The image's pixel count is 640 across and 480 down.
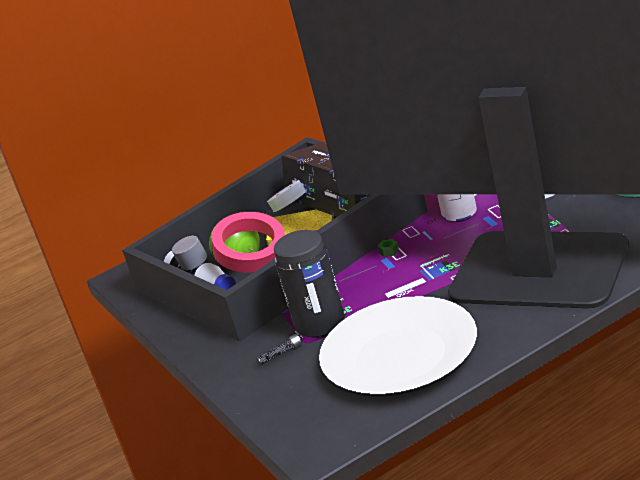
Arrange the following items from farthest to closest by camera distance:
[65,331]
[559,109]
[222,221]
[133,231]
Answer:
[65,331] > [133,231] > [222,221] > [559,109]

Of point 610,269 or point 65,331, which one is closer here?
point 610,269

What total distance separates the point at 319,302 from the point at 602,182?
1.307ft

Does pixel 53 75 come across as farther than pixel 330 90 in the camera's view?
Yes

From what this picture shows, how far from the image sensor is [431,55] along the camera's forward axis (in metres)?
1.614

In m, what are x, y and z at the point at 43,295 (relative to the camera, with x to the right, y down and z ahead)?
(-0.822, 0.165, 3.790)

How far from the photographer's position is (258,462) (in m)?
2.562

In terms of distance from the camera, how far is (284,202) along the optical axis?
6.332 ft

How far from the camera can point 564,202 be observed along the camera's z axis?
187.7cm

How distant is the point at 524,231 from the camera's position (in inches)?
65.92

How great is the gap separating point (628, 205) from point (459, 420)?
1092mm

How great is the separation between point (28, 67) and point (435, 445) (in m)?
1.265

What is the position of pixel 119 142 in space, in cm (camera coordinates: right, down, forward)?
(-34.2, -16.6, 217.3)

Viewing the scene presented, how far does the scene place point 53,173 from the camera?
213.0 cm

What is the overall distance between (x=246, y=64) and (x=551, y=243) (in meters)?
0.774

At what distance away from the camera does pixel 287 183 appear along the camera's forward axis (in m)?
2.000

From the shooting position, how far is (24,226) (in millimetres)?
4224
